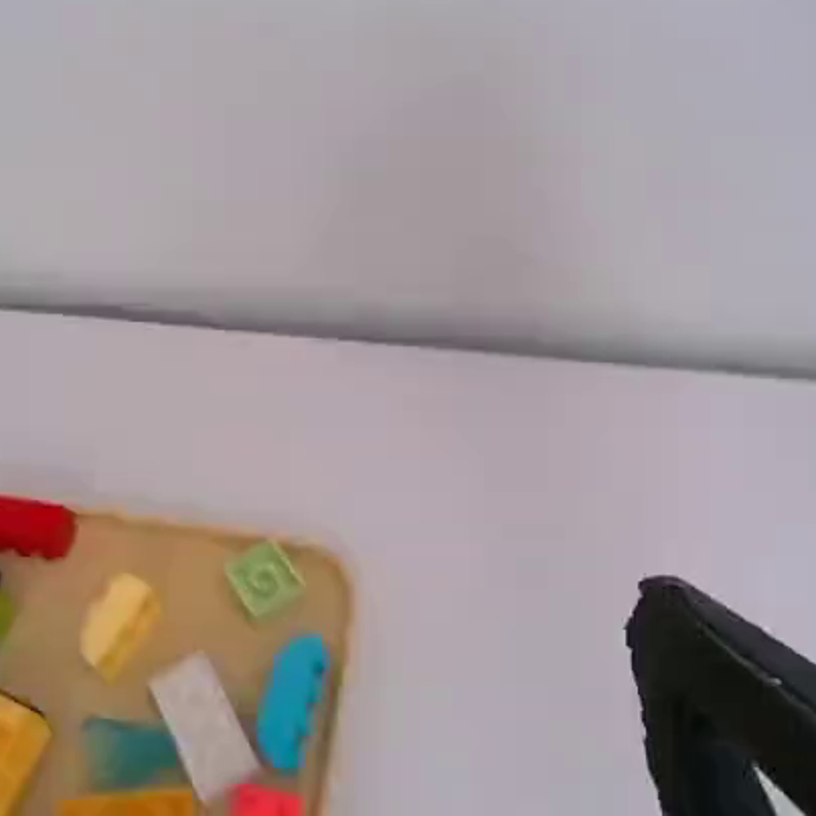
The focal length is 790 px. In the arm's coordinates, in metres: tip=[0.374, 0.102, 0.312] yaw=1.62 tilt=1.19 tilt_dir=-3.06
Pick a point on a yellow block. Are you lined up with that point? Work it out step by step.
Yellow block: pixel (9, 748)
Going straight down, the gripper lands: below the image
Offset right in the image ≈ -0.170 m
Offset up in the image ≈ 0.070 m
Image right, in the arm's axes = (cos(yaw), sin(yaw)) = (cos(1.62), sin(1.62)) = (-0.049, 0.999)
Image up, in the arm's axes = (-sin(yaw), cos(yaw)) = (-0.999, -0.049)
Move = offset right · image right + offset up · image up = -0.170 · (-0.049, 0.999) + 0.070 · (-0.999, -0.049) = (-0.062, -0.173) m
New position = tip + move = (0.374, 0.102) + (-0.062, -0.173) = (0.312, -0.071) m
Distance to move = √((-0.062)² + (-0.173)²) = 0.184 m
Lined up (within 0.02 m)? 0.184 ≥ 0.02, so no
